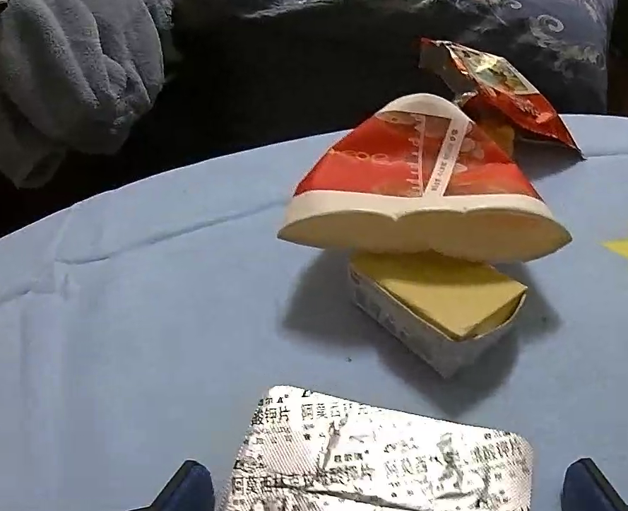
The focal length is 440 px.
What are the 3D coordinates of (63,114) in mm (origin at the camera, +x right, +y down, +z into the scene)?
(-305, -183, 442)

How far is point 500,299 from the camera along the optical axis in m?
0.12

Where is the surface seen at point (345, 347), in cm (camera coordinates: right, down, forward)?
(1.0, 3.0, 14.1)

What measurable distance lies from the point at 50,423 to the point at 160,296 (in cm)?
6.8

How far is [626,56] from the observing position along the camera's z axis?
6.390 feet

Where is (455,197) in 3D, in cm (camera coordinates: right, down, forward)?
(4.6, -2.0, 13.7)

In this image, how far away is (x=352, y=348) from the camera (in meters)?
0.14

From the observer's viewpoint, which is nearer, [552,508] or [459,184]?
[552,508]

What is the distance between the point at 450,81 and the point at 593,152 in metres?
0.10

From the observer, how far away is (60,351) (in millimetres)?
159

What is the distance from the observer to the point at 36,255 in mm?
215

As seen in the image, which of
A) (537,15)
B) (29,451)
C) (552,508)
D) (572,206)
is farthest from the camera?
(537,15)

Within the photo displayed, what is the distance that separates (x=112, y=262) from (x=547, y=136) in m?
0.23

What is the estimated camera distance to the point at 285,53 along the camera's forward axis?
58.9 centimetres

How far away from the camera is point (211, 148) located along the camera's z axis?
31.39 inches

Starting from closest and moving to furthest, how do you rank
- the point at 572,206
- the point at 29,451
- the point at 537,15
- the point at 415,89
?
1. the point at 29,451
2. the point at 572,206
3. the point at 537,15
4. the point at 415,89

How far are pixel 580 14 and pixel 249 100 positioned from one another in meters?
0.51

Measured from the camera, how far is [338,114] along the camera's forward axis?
621mm

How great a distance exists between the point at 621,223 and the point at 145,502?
23.2 centimetres

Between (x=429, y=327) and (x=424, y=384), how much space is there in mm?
21

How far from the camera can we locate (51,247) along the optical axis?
0.22 meters

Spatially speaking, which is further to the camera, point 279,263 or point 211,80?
point 211,80

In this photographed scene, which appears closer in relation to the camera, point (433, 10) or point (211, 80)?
point (433, 10)
